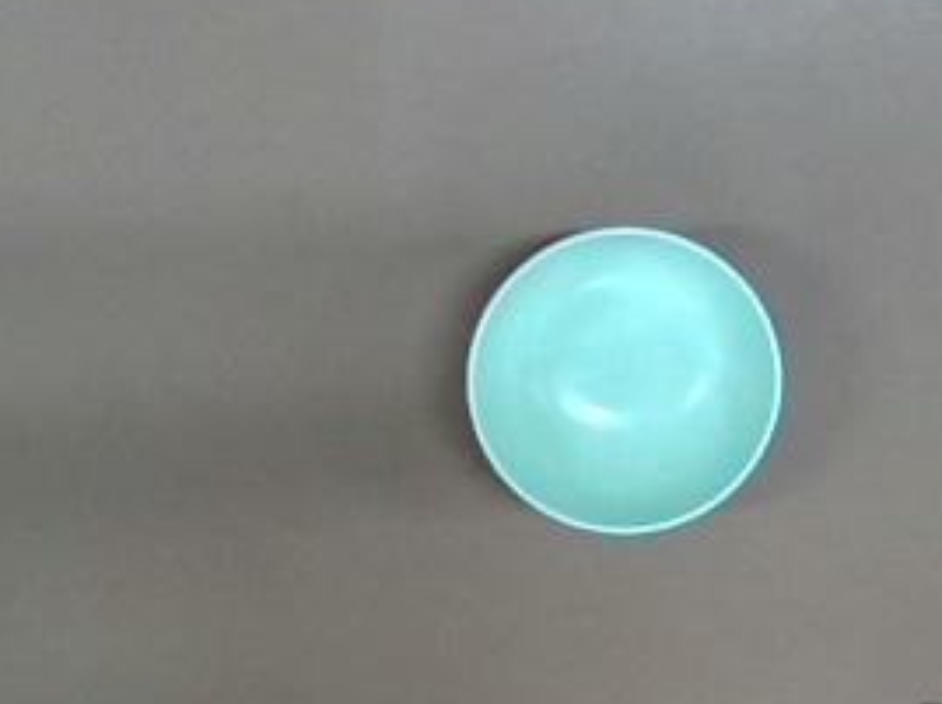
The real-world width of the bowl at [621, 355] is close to 0.140 meters.
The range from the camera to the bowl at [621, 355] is 0.616 meters.
